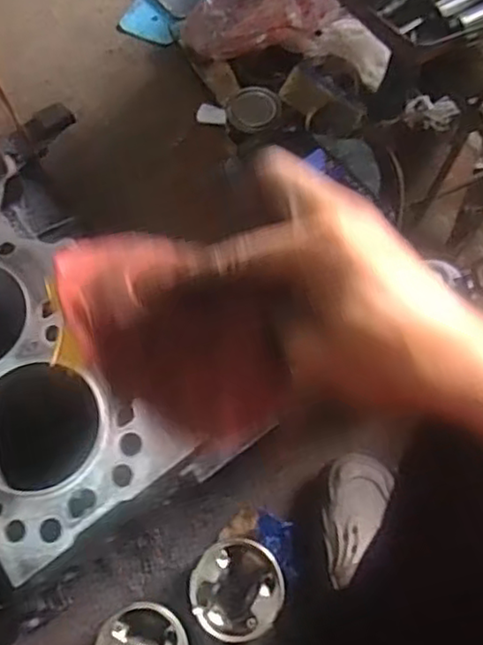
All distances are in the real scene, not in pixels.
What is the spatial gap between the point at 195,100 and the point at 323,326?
0.773 metres

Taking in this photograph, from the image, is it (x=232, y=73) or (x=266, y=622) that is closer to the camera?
(x=266, y=622)

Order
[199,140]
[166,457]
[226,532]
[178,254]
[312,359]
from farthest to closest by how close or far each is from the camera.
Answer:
[199,140] > [226,532] > [166,457] > [178,254] > [312,359]

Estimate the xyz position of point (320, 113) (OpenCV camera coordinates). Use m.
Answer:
(0.090, -0.240, 0.745)

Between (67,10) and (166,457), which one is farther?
(67,10)

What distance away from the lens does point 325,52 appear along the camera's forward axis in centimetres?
91.5

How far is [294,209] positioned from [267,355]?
6.7 centimetres

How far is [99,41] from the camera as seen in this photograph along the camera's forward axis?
39.83 inches

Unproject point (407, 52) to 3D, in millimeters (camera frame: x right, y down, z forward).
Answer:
(146, -237, 568)

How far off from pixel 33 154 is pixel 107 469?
0.450 metres

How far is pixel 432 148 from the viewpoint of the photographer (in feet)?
2.665

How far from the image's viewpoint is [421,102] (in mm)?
870

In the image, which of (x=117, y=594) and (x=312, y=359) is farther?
(x=117, y=594)

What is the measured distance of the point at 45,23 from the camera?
3.336 ft

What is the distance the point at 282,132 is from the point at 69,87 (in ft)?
1.425

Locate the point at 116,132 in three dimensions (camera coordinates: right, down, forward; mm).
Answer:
(-184, -282, 948)

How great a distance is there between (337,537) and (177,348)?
468mm

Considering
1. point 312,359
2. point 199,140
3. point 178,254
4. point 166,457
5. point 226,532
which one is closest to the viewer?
point 312,359

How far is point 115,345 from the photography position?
0.331 meters

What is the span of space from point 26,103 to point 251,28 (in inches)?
13.96

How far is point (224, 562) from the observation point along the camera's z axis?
0.689 metres

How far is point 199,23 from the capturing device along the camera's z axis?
923 mm

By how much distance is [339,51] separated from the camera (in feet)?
2.961
